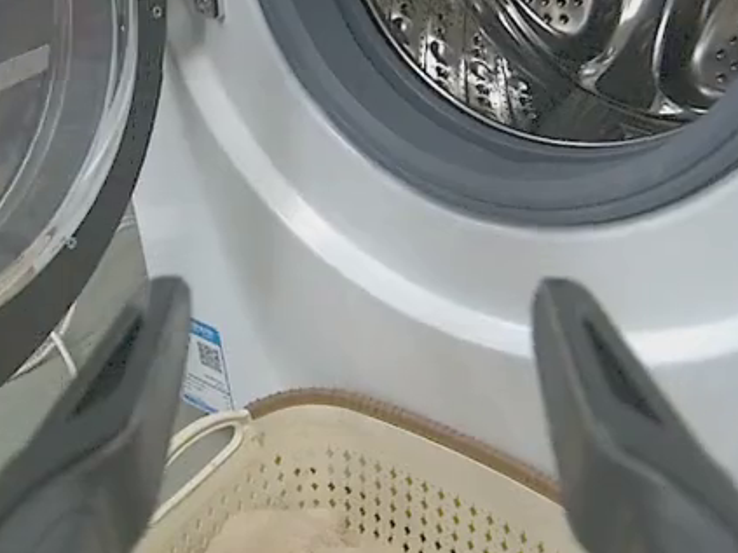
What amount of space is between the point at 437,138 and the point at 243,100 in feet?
0.467

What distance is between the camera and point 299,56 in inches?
21.07

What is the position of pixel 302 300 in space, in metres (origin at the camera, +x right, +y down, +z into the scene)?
(-0.048, 0.017, 0.621)

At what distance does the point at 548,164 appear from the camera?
485mm

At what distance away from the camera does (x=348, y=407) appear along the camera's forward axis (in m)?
0.618

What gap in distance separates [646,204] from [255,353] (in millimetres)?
349

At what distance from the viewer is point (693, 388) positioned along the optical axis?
0.457 meters

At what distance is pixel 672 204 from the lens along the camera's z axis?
0.440 metres

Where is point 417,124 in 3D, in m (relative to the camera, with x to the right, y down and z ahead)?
(0.030, -0.095, 0.534)

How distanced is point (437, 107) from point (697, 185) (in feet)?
0.572

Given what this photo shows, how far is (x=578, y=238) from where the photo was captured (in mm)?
479

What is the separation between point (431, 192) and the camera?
52.7cm

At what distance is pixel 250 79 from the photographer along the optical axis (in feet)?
1.872

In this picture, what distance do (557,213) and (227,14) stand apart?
251 millimetres

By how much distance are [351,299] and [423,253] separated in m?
0.065

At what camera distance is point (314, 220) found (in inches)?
23.28

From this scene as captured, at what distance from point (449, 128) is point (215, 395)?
355mm

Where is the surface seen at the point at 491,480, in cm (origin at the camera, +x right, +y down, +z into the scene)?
(8.0, 13.4, 57.3)
